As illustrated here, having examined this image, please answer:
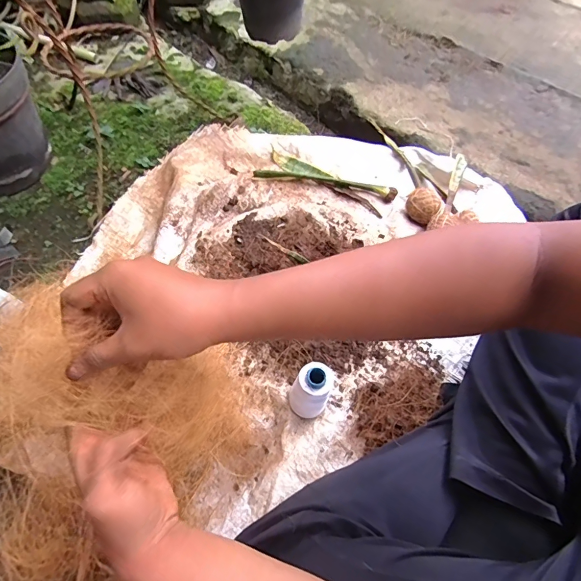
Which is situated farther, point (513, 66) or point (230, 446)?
point (513, 66)

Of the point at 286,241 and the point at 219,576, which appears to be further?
the point at 286,241

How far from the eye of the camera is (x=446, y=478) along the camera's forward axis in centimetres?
42.2

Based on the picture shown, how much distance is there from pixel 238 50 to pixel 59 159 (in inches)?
25.70

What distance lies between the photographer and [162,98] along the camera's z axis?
37.56 inches

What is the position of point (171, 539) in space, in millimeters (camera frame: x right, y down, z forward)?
(-95, 198, 302)

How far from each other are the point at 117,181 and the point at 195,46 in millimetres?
677

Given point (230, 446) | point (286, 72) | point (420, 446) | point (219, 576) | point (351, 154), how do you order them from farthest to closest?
point (286, 72) → point (351, 154) → point (230, 446) → point (420, 446) → point (219, 576)

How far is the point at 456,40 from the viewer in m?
1.13

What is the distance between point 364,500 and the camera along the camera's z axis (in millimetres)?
397

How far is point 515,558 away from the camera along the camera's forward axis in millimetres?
407

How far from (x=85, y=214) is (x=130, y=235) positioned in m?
0.11

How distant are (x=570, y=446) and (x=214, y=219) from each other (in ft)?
2.16

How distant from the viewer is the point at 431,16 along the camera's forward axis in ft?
3.93

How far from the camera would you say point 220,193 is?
2.530 ft

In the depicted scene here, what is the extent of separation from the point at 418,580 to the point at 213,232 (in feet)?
2.00

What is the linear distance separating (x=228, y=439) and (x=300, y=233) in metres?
0.39

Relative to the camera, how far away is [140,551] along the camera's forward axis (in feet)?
0.93

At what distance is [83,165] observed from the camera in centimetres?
81.6

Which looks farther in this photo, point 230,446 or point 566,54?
point 566,54

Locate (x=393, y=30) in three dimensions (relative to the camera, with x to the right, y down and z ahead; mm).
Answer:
(317, -800, 1163)

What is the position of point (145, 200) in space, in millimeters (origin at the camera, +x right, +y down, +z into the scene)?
(-288, -178, 749)

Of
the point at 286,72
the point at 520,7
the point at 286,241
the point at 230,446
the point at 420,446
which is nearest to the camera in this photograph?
the point at 420,446
